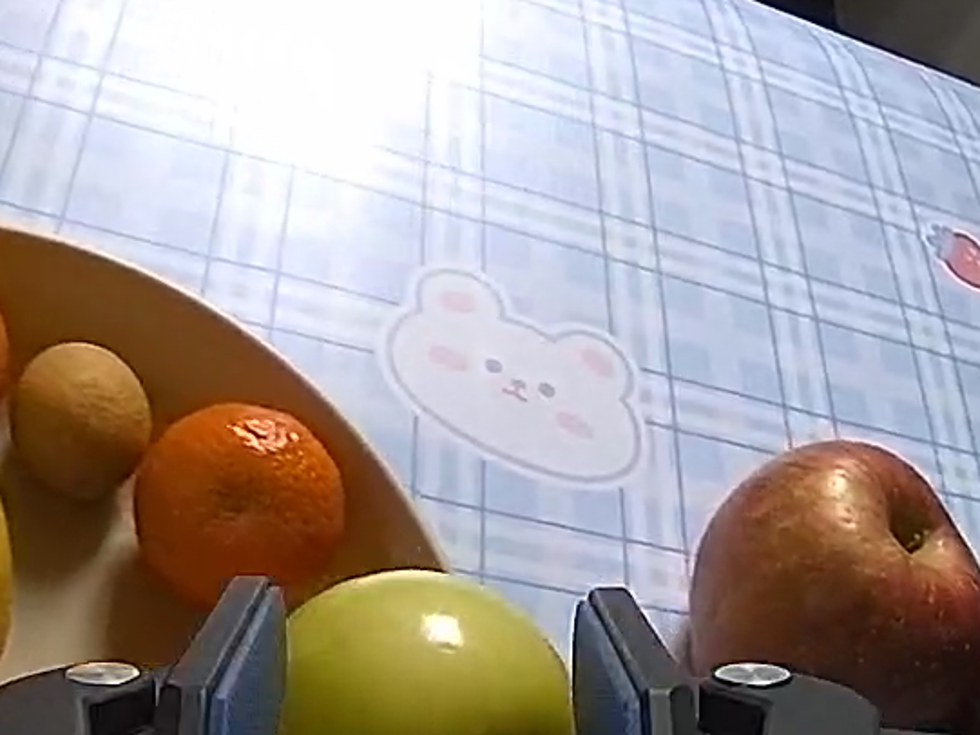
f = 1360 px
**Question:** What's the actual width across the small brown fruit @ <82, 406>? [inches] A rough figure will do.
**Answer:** Close to 1 in.

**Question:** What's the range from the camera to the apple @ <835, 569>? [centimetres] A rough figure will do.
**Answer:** It's 24 cm away.

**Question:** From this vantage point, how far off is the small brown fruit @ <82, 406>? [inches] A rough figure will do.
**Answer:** Approximately 9 in.

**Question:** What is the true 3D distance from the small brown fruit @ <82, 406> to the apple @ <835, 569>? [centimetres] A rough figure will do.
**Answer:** The distance is about 14 cm.

